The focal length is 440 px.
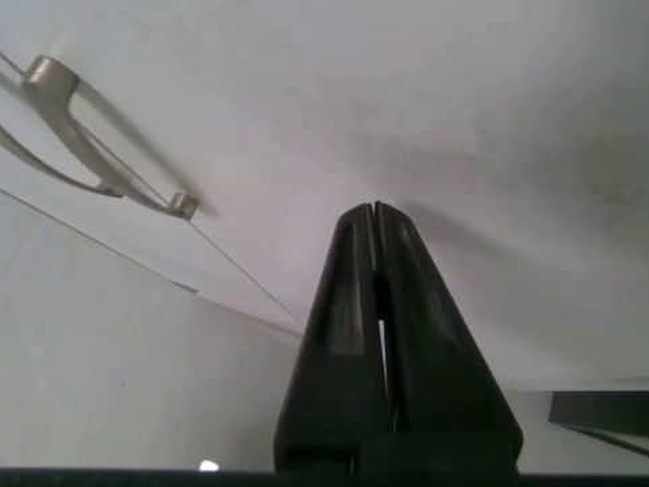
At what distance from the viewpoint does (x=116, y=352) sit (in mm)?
970

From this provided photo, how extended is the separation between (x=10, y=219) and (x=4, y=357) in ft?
1.124

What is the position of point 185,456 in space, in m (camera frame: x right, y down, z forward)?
(-0.274, 0.422, 0.887)

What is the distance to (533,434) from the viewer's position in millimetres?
826

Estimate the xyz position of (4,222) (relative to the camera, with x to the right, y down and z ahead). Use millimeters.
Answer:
(-792, -52, 1125)

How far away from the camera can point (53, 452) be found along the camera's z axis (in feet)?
3.047

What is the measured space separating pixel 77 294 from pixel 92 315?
0.068 meters

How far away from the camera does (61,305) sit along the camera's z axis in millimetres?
1026

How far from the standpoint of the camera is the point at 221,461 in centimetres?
87.9

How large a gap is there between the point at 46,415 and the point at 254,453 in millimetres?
458

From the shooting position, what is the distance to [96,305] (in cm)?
101.4

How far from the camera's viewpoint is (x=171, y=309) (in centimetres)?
98.5

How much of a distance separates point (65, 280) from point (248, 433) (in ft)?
1.830

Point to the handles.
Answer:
[47,115]

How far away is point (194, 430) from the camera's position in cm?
89.7
